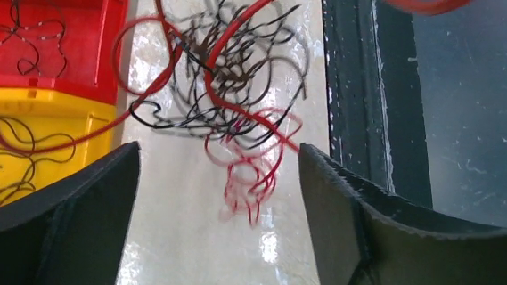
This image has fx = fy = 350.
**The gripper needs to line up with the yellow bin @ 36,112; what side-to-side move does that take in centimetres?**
Measured sideways from the fingers, the position of the yellow bin @ 36,112 is 18.0 centimetres to the left.

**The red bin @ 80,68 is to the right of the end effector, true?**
No.

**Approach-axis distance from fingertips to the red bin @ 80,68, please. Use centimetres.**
Measured along the approach axis, the fingertips are short of the red bin @ 80,68 by 18.4 centimetres.

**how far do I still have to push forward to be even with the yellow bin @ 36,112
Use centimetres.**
In the pointing direction, the distance still to close between the jaws and the yellow bin @ 36,112 is 12.5 centimetres.

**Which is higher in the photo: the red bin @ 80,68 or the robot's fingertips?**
The red bin @ 80,68 is higher in the photo.

